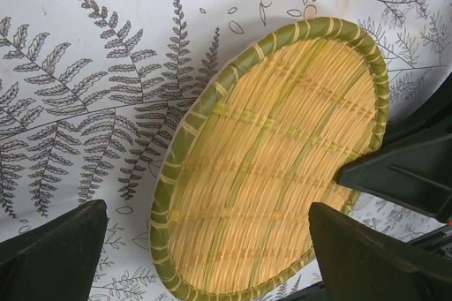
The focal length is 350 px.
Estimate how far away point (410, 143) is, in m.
0.235
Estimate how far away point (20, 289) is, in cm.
8.3
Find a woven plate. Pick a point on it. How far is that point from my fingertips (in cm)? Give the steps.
Where the fingertips would meet: pixel (207, 209), depth ≈ 14.9 cm
Woven plate: pixel (274, 160), depth ≈ 20.3 cm
Forward = object depth − fingertip depth = 20.3 − 14.9 = 5.4 cm
Right of the fingertips ≈ 3.9 cm
Down from the fingertips ≈ -2.2 cm
Distance = √(forward² + right² + down²) = √(5.4² + 3.9² + (-2.2)²) = 7.0 cm
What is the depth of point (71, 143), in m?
0.148
